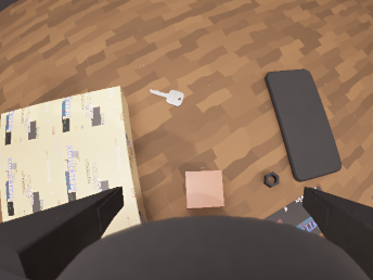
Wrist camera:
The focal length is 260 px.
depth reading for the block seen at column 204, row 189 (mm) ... 250
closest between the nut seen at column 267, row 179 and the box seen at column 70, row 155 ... box
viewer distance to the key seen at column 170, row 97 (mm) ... 314
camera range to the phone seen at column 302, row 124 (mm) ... 303
